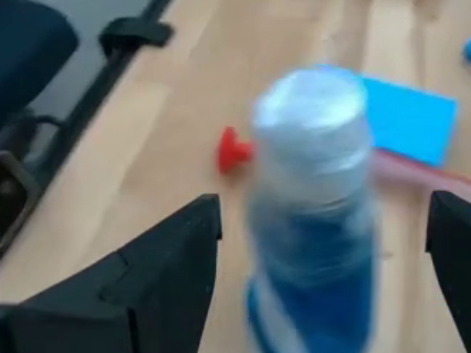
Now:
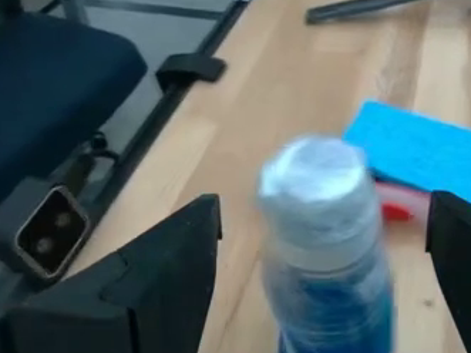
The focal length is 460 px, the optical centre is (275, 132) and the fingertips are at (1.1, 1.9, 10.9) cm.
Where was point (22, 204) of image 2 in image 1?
out of view
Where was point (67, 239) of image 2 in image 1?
[11, 209]
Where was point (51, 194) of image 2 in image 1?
out of view
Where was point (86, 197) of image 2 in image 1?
[29, 164]
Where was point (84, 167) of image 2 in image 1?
[26, 133]
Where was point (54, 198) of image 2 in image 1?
out of view
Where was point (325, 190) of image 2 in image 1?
[328, 115]
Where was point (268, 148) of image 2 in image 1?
[224, 112]
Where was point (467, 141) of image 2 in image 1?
[418, 102]
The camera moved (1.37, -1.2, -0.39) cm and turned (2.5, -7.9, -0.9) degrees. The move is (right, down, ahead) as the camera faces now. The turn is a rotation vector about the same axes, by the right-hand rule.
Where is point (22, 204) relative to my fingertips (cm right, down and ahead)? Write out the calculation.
Match in image 1: out of view, so can't triangulate
Depth ≈ 26.2 cm
Right of the camera ≈ -14.6 cm
Down from the camera ≈ 4.1 cm
From the fingertips = (right, down, depth) - fingertips = (-14.6, 4.1, 26.2) - (1.1, 1.9, 10.9) = (-15.7, 2.2, 15.3) cm
Is that point where the fingertips would close? no
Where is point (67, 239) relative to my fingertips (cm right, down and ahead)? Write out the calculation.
Match in image 1: (11, 209)
Lens distortion: small
Without the rotation = (11, 209) rotated by (-2.5, 7.9, 0.9) degrees = (87, 221)
Shift in x = 87 - 67 = 20 px
Pixels from centre = 87 - 275 = -188 px
Depth = (focal length × move right - pixels from centre × move ahead) / shift = (460 × 1.37 - (-188) × (-0.39)) / 20 = (630.2 - 73.32) / 20 = 556.88 / 20 = 27.8 cm
Right of the camera = (x - centre x) × depth / focal length = (67 - 275) × 27.8 / 460 = -12.6 cm
Down from the camera = (y - centre y) × depth / focal length = (239 - 132) × 27.8 / 460 = 6.5 cm
From the fingertips = (right, down, depth) - fingertips = (-12.6, 6.5, 27.8) - (1.1, 1.9, 10.9) = (-13.7, 4.6, 16.9) cm
Is that point where the fingertips would close? no
